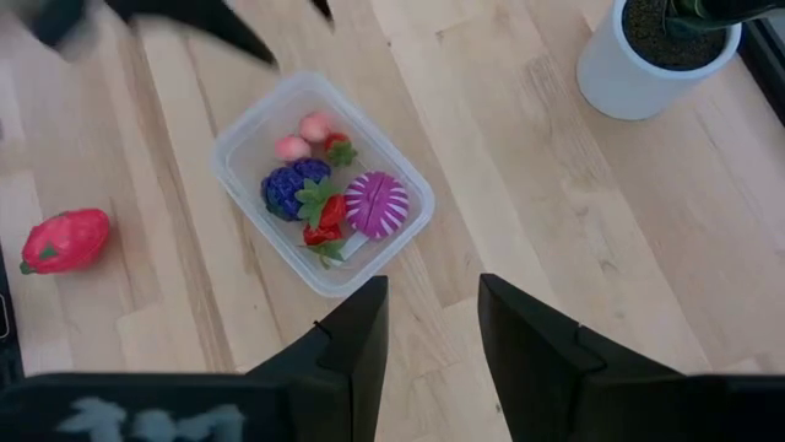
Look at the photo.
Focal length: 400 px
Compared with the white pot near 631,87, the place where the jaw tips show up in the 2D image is lower.
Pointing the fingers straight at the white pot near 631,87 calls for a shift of 0.181 metres to the right and 0.046 metres up.
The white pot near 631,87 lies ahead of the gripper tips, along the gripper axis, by 0.242 metres.
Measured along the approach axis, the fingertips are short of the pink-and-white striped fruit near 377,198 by 0.208 metres.
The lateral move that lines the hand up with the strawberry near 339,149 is 0.061 metres to the left.
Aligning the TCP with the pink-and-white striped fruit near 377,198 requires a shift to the left.
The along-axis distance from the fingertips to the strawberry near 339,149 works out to 0.261 metres.
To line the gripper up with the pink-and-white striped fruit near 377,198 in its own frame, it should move 0.025 metres to the left and 0.037 metres down.
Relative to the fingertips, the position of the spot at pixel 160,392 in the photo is lower.
